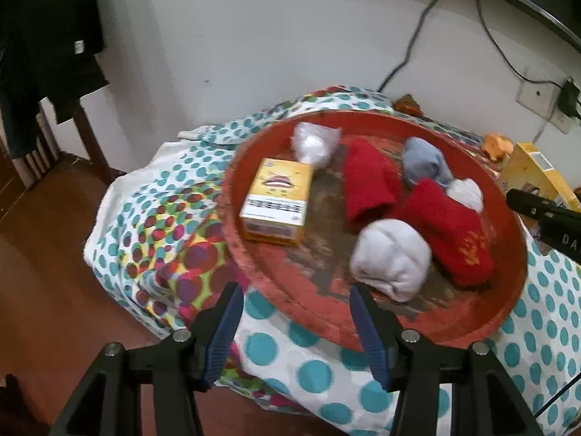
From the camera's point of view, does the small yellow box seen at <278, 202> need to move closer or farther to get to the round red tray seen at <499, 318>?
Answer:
closer
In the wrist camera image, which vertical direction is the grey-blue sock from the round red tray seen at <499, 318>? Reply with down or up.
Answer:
up
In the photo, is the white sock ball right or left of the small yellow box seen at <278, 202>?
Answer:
right
